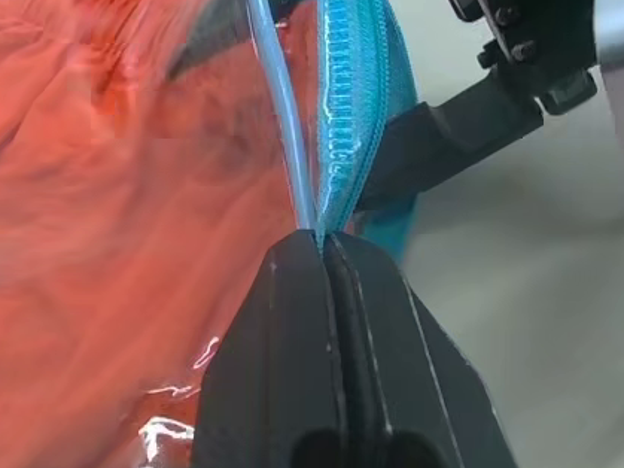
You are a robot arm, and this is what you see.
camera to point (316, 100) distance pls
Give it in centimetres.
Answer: ~10.8 centimetres.
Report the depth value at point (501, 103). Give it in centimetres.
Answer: ~14.0 centimetres.
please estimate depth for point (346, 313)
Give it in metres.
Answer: ~0.072 metres.
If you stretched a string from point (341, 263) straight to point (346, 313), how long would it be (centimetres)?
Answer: ~1.0 centimetres.
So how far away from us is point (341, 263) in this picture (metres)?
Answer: ~0.080 metres.
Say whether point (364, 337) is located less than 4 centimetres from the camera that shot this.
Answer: No.
